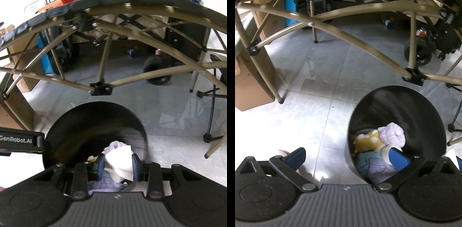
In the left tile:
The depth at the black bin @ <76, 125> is 33 centimeters.
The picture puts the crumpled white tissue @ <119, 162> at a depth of 13 centimeters.
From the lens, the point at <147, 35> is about 17 centimeters away.
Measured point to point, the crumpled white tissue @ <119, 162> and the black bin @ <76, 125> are 23 centimeters apart.
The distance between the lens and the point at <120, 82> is 27 centimeters.
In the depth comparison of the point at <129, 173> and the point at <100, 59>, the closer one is the point at <129, 173>.
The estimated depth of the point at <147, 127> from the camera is 56 centimeters.
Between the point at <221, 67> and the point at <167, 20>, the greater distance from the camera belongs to the point at <167, 20>.
